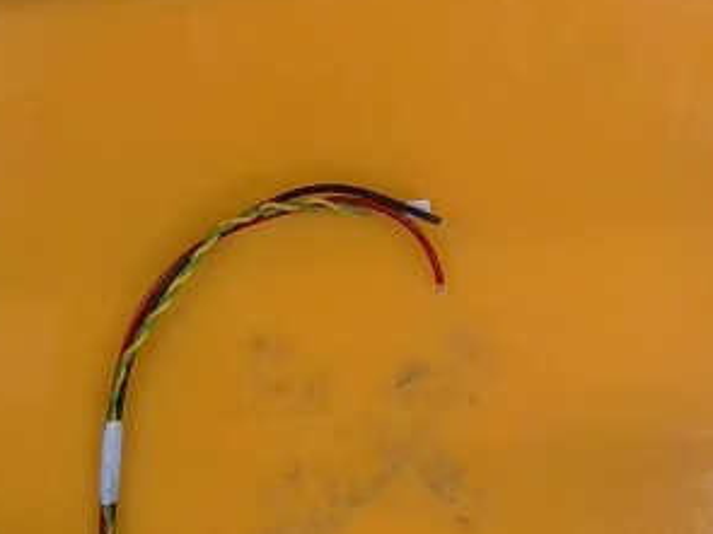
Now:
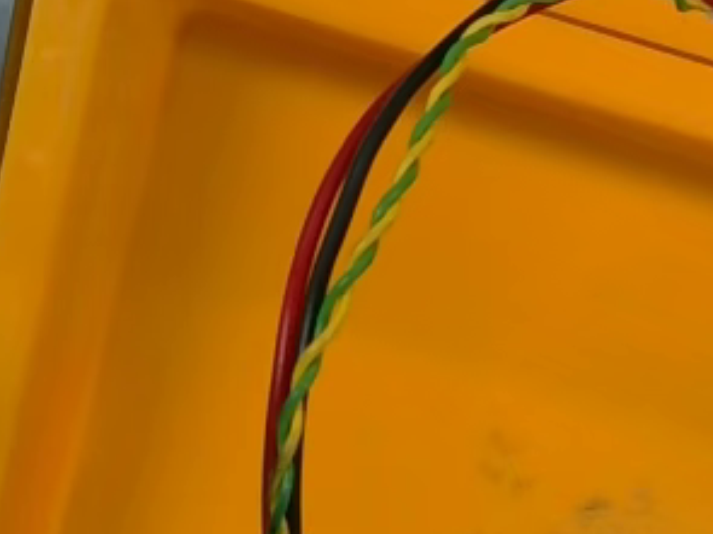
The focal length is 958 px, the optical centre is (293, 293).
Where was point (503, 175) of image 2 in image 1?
[108, 30]
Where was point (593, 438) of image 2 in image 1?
[369, 297]
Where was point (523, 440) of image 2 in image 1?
[290, 334]
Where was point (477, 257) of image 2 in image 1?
[128, 142]
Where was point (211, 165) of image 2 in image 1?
out of view
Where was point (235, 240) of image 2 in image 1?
out of view
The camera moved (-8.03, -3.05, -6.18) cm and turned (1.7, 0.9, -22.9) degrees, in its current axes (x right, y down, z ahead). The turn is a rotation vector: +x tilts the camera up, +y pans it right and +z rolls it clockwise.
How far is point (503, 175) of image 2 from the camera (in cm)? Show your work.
In image 1: (108, 30)
Lens distortion: small
Corrected for the turn = (108, 30) rotated by (-1.7, -0.9, 22.9) degrees = (205, 5)
Shift in x = 205 - 503 = -298 px
Pixels from centre = 205 - 293 = -88 px
Depth = (focal length · move right - pixels from centre · move ahead) / shift = (958 · (-8.03) - (-88) · (-6.18)) / (-298) = (-7692.74 - 543.84) / (-298) = -8236.58 / (-298) = 27.6 cm
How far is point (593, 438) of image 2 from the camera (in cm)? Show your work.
In image 1: (369, 297)
Lens distortion: small
Corrected for the turn = (369, 297) rotated by (-1.7, -0.9, 22.9) degrees = (341, 351)
Shift in x = 341 - 593 = -252 px
Pixels from centre = 341 - 293 = 48 px
Depth = (focal length · move right - pixels from centre · move ahead) / shift = (958 · (-8.03) - 48 · (-6.18)) / (-252) = (-7692.74 - (-296.64)) / (-252) = -7396.1 / (-252) = 29.3 cm
